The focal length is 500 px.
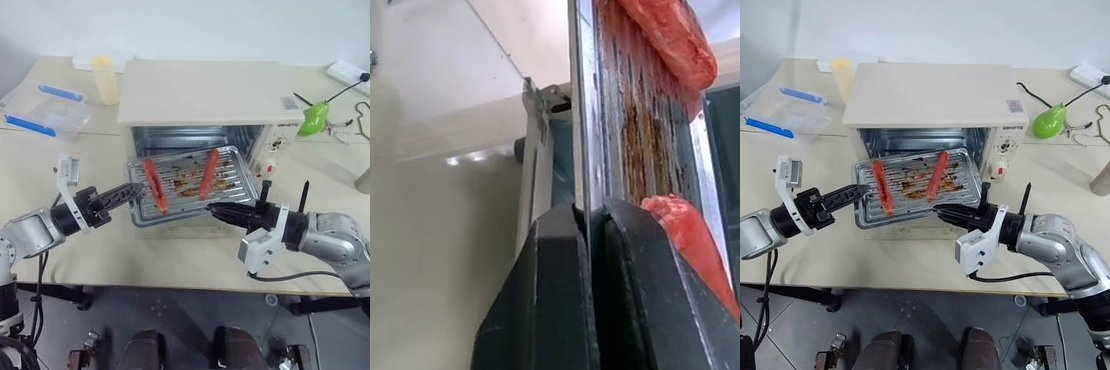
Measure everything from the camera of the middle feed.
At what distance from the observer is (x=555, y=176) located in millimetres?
272

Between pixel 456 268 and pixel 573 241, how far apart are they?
182 mm

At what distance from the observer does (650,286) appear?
0.07m

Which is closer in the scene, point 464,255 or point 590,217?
point 590,217

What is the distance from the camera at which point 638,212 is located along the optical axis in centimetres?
8.5

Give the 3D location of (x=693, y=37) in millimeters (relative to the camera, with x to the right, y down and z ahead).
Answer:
(50, -53, 176)

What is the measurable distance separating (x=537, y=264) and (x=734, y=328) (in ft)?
0.09

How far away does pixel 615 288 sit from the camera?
0.07 m

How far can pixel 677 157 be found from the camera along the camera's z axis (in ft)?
0.58

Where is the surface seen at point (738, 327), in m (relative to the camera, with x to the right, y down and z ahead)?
(0.024, 0.019, 0.065)

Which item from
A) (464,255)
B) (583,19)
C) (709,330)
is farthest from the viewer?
(464,255)

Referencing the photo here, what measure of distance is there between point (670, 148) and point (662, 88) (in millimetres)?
21

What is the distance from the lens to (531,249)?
7.3 cm

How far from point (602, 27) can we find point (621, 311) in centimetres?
8.4

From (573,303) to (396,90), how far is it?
0.19m

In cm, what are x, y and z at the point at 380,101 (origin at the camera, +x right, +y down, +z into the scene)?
(-7.5, -3.6, 21.4)

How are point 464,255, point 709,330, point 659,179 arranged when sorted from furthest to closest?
point 464,255 → point 659,179 → point 709,330

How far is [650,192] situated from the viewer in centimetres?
14.7

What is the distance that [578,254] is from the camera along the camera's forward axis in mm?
72

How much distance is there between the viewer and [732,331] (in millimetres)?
64

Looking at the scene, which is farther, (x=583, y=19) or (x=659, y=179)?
(x=659, y=179)
